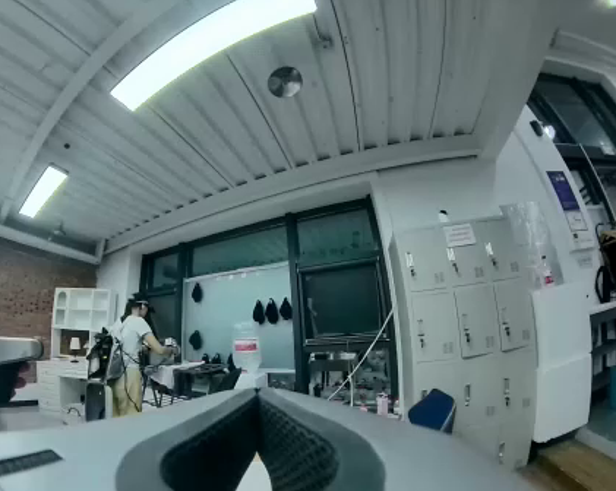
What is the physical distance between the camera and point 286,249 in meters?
2.74

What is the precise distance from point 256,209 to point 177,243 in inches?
61.82

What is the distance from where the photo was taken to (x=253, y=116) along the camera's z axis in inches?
70.69

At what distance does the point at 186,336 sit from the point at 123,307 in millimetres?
1300

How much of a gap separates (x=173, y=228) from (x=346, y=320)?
2.63 m

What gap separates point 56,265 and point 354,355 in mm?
4916

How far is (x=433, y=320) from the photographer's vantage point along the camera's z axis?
1337mm

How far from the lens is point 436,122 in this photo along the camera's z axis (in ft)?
6.66

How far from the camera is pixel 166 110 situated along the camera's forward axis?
1.50 m

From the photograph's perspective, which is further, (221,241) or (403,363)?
(221,241)

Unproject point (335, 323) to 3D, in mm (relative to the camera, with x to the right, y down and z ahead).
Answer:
(328, 854, 2380)

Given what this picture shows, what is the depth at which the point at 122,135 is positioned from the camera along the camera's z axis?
60.35 inches

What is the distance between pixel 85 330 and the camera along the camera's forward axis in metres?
2.23

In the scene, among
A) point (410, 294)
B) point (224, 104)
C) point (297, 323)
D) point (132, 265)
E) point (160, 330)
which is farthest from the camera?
point (132, 265)

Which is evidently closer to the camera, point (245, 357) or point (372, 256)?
point (245, 357)

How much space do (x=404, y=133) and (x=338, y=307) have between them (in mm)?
1931

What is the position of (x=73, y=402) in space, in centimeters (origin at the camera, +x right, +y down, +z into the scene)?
(-322.0, 212.8, 151.6)

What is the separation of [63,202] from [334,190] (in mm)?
3554

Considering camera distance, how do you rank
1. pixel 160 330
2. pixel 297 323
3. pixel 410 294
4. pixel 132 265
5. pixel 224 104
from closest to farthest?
pixel 410 294 → pixel 224 104 → pixel 297 323 → pixel 160 330 → pixel 132 265

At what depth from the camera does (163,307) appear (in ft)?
9.33

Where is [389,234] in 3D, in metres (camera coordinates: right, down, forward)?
(0.761, -0.112, 2.086)

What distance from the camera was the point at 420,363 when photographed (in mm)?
1263

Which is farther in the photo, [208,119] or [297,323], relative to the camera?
[297,323]
